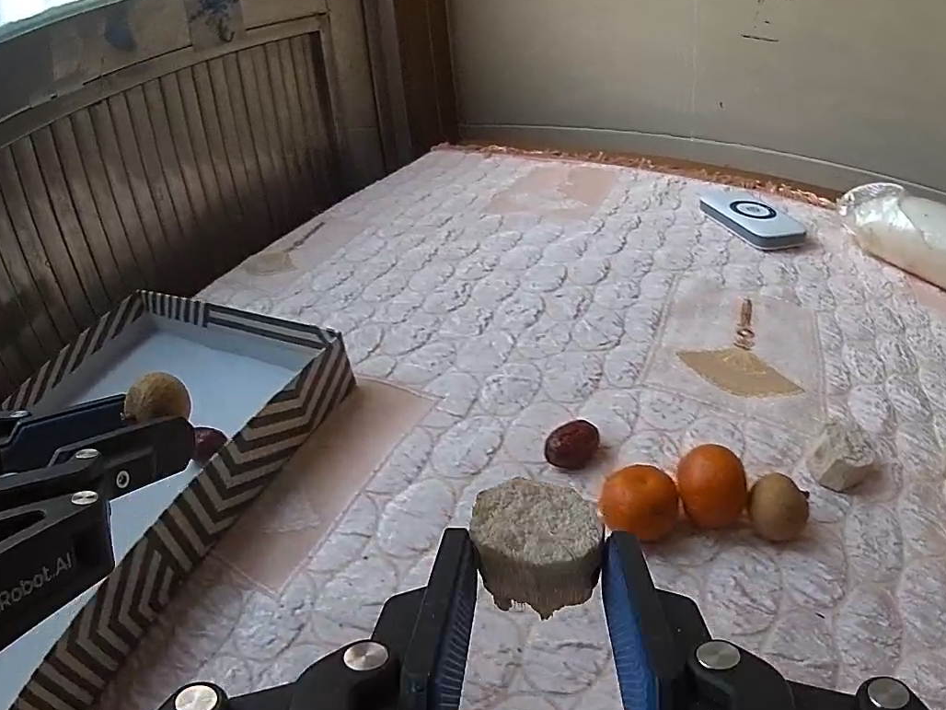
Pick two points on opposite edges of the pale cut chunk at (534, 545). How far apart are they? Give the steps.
Physical size ≈ 2.9 cm
Edges: (522, 606), (547, 484)
Size in pixels = sqrt((547 - 522)^2 + (606 - 484)^2) = 125 px
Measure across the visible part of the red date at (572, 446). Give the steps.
Physical size ≈ 2.7 cm
Edges: (544, 456), (600, 437)
Size in pixels = sqrt((600 - 544)^2 + (456 - 437)^2) = 59 px
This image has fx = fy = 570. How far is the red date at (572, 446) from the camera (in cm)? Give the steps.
Distance = focal length * physical size / size in pixels = 570 * 2.7 / 59 = 26.1 cm
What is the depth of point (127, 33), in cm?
34.6
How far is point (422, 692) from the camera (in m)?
0.070
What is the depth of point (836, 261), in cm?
41.0
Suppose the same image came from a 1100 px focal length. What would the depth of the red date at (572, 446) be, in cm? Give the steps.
Distance = focal length * physical size / size in pixels = 1100 * 2.7 / 59 = 50.3 cm
